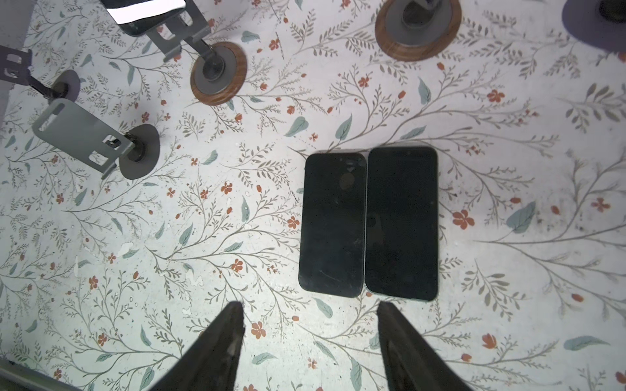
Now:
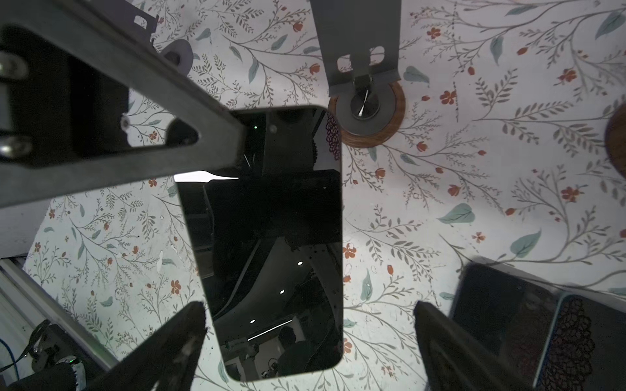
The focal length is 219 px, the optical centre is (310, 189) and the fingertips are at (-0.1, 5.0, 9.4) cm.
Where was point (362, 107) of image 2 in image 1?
[211, 70]
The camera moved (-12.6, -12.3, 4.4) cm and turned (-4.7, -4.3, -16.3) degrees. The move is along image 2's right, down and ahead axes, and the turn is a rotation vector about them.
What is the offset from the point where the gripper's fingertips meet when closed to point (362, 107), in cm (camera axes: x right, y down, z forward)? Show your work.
In image 1: (211, 70)
Lens distortion: small
Corrected for the turn = (211, 70) rotated by (4.7, 4.3, 16.3) degrees = (266, 27)
Disparity in x = 266 − 362 = -96 px
Pixels from centre = 266 − 310 = -44 px
Depth = (focal length × move right − pixels from centre × move ahead) ÷ disparity = (219 × (-12.6) − (-44) × 4.4) ÷ (-96) = (-2759.4 − (-193.6)) ÷ (-96) = -2565.8 ÷ (-96) = 26.7 cm
Right of the camera ≈ 6.3 cm
Down from the camera ≈ -9.5 cm
Offset = (right, down, depth) − fingertips = (6.3, -9.5, 26.7) − (-0.1, 5.0, 9.4) = (6.4, -14.5, 17.3) cm
Would the fingertips close on that exact spot? no
